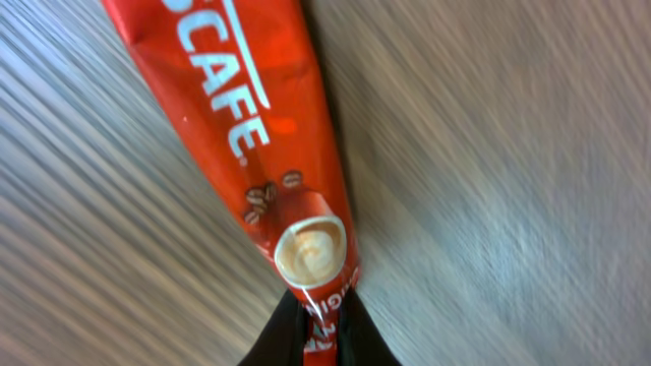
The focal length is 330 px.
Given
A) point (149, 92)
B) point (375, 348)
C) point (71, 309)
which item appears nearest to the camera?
point (375, 348)

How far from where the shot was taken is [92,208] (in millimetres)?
97

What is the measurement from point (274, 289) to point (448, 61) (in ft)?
0.26

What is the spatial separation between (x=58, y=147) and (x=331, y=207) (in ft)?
0.26

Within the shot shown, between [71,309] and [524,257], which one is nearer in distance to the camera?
[524,257]

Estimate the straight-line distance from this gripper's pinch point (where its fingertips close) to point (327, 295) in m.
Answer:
0.02

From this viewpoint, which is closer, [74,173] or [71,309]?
[74,173]

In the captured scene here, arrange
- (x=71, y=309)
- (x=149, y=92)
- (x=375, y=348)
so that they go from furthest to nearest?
(x=71, y=309) → (x=149, y=92) → (x=375, y=348)

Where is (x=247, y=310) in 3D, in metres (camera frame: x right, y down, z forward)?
(-0.024, 0.041, 0.105)

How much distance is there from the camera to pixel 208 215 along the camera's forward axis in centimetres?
9.4

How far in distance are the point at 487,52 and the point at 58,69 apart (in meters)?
0.10

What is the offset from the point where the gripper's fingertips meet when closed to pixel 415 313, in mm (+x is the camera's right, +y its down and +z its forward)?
(28, 5, 4)

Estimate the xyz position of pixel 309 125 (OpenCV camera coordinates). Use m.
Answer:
(-0.003, -0.012, 0.071)

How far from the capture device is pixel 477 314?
9.7cm

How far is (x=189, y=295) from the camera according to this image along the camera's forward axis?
0.10 metres

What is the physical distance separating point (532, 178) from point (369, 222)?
0.04 m

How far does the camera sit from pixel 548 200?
83mm

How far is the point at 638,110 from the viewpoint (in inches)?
2.87

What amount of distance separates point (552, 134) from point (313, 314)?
70 millimetres

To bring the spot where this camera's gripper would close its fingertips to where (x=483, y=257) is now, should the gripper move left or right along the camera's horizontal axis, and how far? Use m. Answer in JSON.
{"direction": "right", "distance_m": 0.044}

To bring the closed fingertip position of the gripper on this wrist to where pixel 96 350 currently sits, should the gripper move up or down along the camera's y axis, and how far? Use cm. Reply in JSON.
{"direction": "down", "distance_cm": 2.7}

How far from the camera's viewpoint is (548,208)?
0.08m

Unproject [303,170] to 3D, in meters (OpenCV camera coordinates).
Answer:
(-0.004, -0.003, 0.072)

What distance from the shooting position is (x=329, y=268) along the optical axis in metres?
0.07

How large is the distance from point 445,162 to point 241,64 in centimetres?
5.2

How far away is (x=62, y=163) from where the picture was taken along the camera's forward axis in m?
0.09
